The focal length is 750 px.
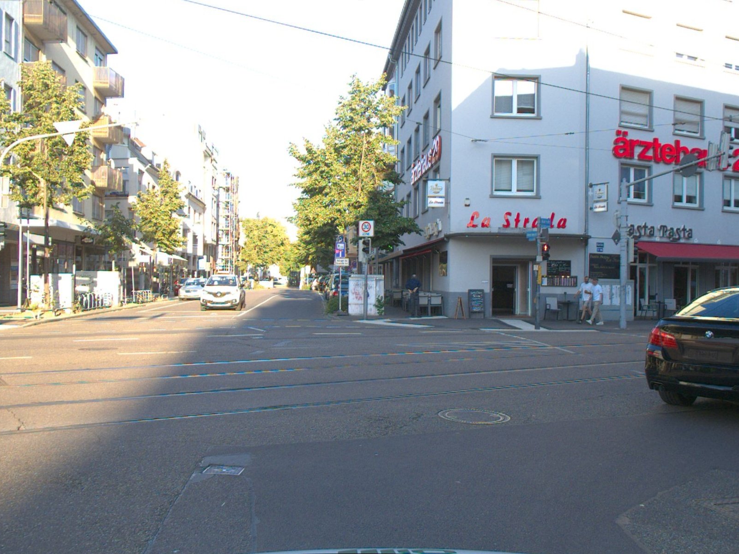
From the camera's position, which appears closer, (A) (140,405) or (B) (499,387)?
(A) (140,405)

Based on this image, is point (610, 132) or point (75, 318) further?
point (610, 132)

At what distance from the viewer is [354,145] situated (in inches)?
1311

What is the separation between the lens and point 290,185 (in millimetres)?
33284

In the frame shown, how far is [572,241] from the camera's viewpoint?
100 feet

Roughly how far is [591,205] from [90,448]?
2747 cm

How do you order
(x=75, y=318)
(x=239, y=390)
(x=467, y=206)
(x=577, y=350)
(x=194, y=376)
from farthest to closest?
1. (x=467, y=206)
2. (x=75, y=318)
3. (x=577, y=350)
4. (x=194, y=376)
5. (x=239, y=390)

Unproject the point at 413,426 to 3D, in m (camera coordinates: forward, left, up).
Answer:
(7.57, -0.44, -1.45)

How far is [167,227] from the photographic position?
156 feet

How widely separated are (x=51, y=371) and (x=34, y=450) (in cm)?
577

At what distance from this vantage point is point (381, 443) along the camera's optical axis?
22.4ft

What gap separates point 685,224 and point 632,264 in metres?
3.58

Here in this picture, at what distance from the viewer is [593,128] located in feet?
102

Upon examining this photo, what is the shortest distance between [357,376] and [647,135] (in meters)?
25.4

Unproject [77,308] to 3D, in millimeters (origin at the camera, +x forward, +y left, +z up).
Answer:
(29705, 11698, -1205)

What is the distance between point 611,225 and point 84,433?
27.8 m

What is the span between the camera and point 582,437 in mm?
7215

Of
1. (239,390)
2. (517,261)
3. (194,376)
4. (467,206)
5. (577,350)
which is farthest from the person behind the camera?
(517,261)

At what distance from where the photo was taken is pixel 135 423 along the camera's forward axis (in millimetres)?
7503

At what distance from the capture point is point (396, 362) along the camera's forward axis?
13.3 metres

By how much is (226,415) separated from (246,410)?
0.33 m

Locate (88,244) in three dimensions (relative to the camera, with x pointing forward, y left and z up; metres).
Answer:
(43.14, 16.36, 1.78)
